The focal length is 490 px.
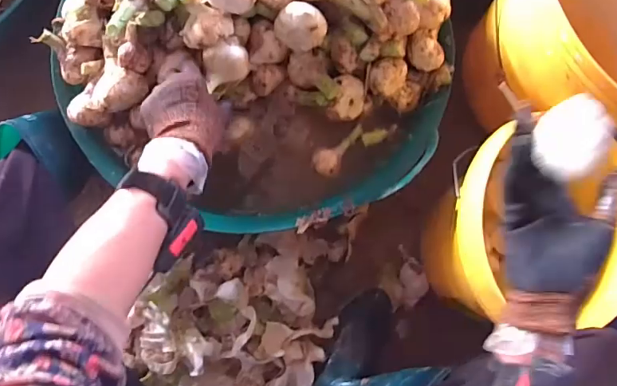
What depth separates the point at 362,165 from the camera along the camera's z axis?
0.625 meters

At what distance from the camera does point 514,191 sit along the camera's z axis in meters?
0.366

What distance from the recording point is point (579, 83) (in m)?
0.483

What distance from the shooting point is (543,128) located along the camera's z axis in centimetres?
34.3

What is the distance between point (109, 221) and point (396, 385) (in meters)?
0.415

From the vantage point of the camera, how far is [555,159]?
13.48 inches

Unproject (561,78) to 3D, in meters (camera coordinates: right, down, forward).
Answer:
(0.296, -0.119, 0.498)

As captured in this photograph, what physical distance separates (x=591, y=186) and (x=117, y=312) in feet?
1.215

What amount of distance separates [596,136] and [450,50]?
34.1 centimetres

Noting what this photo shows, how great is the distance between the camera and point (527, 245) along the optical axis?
34.4 centimetres

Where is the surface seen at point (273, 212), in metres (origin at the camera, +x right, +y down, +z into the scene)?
(-0.044, 0.024, 0.616)

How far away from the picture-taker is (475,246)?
512mm

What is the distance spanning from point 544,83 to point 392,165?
219mm

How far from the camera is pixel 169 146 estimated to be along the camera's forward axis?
42.6cm

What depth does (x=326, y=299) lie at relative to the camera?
2.515 ft

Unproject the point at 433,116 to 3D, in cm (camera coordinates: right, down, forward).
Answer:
(16.7, -9.6, 62.8)
